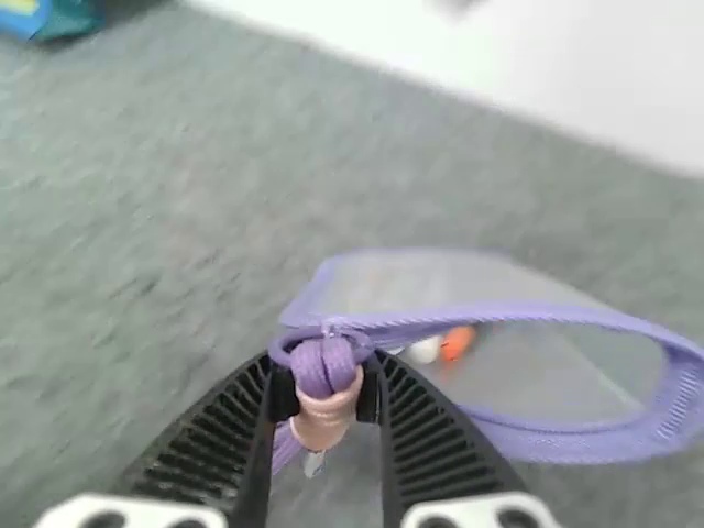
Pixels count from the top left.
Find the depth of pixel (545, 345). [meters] roughly 0.305 meters
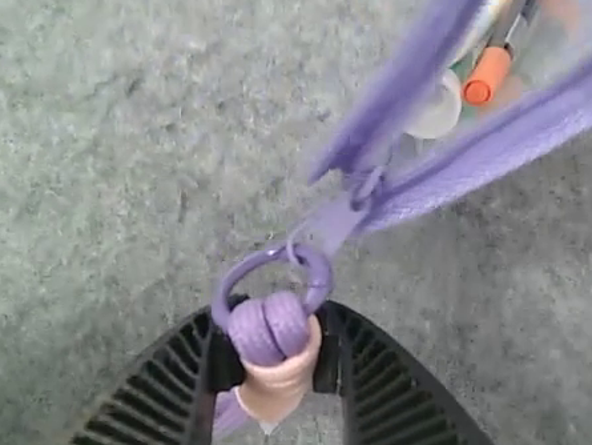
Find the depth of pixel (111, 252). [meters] roughly 0.276 meters
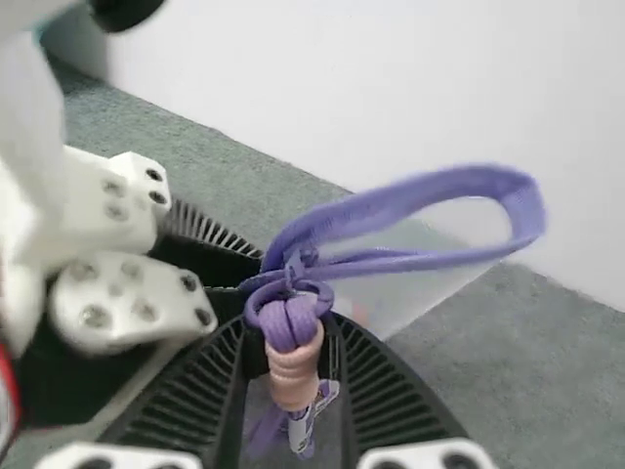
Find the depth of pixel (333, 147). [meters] roughly 0.523 meters
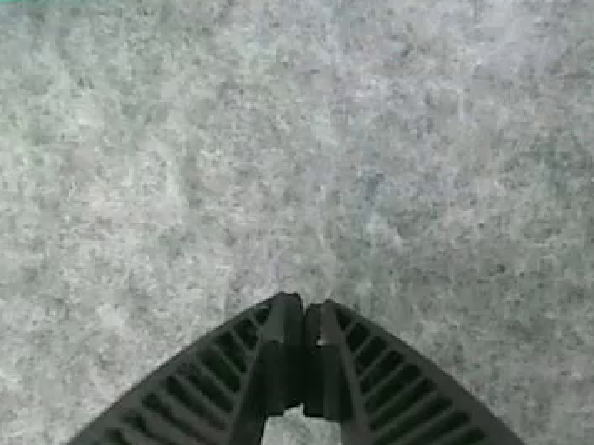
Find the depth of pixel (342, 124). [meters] roughly 0.143 meters
